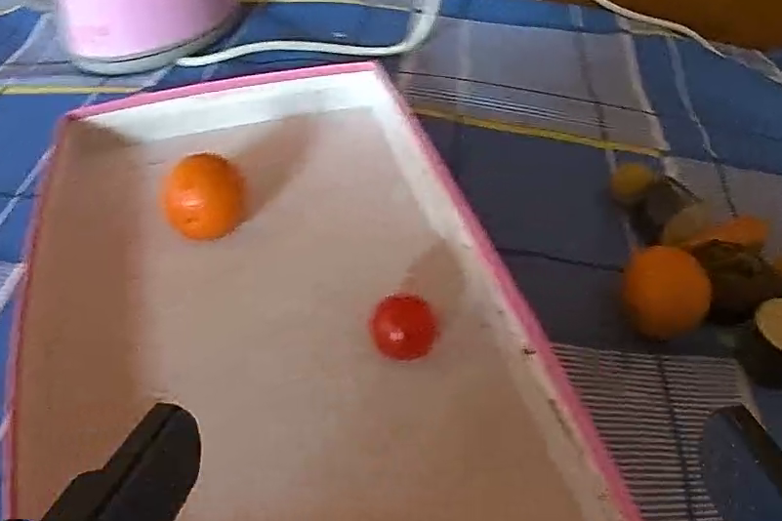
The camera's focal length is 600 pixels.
(1) Along the image's horizontal, which way should someone push the orange-brown round fruit at x=200, y=196 to move it toward the orange at x=667, y=293, left or right?
Solution: right
(2) If the image is given a quarter turn clockwise, would the small red fruit at x=401, y=319 end up below or above the orange-brown round fruit at x=200, y=196?
Solution: below
(3) Suppose the small red fruit at x=401, y=319 and the orange at x=667, y=293 switched positions. On which side of the small red fruit at x=401, y=319 would the orange at x=667, y=293 then be, left or right?
Solution: left
